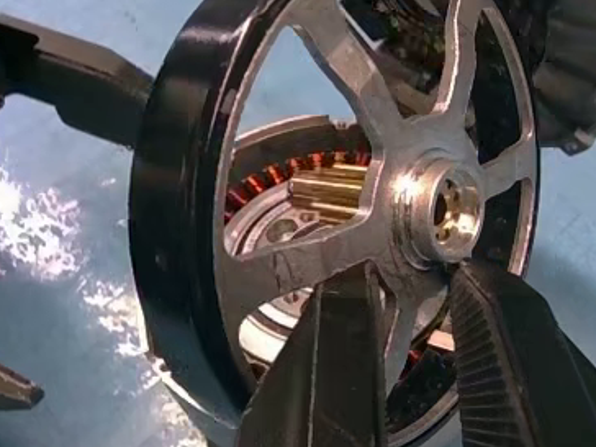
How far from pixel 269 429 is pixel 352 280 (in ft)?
0.083

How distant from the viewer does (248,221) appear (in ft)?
0.510

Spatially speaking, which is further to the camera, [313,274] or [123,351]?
[123,351]

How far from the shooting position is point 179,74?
0.287 feet

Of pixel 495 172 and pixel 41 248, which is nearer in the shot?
pixel 495 172

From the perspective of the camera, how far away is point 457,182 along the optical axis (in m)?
0.105

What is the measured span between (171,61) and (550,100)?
82 mm

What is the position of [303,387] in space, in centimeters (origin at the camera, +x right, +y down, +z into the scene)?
(0.1, 1.8, 7.0)

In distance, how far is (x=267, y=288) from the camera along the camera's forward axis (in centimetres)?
9.3

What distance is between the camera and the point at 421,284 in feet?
0.347

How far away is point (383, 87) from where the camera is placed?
0.332 ft

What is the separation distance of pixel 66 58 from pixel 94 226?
69 millimetres

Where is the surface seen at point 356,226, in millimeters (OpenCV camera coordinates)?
(9, 1, 99)

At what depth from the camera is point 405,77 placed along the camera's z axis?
145 mm

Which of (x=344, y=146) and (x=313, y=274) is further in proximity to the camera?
(x=344, y=146)

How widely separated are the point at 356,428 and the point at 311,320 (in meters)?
0.016

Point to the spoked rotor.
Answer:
[346,194]

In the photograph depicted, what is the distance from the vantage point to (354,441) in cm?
6.4
